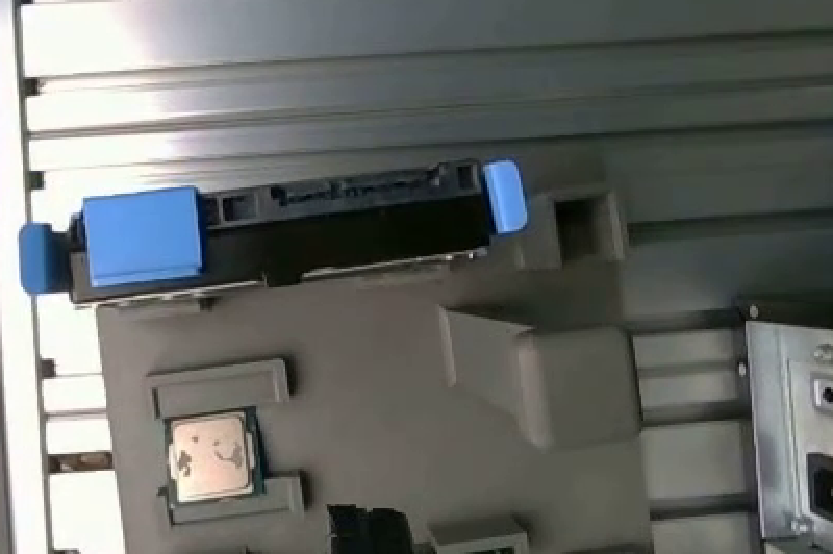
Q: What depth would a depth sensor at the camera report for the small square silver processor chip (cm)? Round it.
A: 33
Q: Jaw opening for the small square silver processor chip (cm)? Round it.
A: 3
